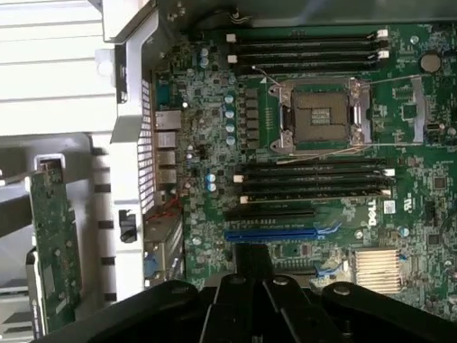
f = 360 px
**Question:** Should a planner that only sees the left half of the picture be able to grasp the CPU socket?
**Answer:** No

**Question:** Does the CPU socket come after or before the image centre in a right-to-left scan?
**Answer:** Before

